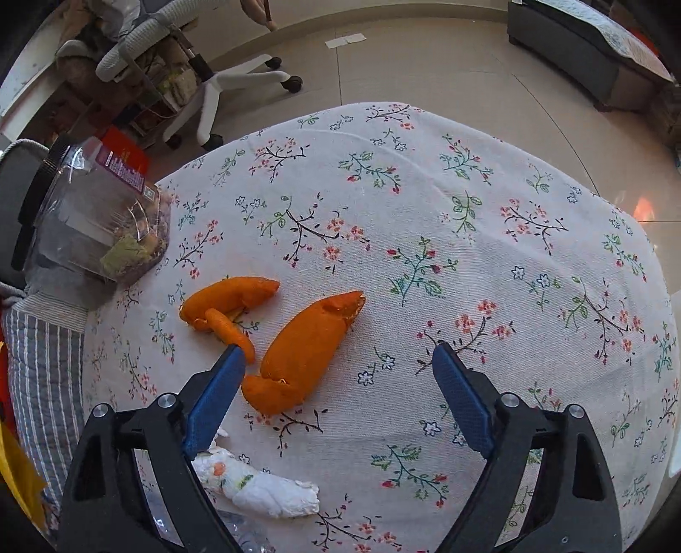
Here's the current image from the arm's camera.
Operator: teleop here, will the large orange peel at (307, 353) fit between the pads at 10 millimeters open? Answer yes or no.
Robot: No
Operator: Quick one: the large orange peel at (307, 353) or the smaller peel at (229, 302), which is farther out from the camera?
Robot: The smaller peel
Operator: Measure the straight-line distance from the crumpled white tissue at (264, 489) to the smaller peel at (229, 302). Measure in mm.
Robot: 116 millimeters
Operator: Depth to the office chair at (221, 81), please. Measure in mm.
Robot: 629 millimeters
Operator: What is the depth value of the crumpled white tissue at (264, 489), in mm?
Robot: 105 millimeters
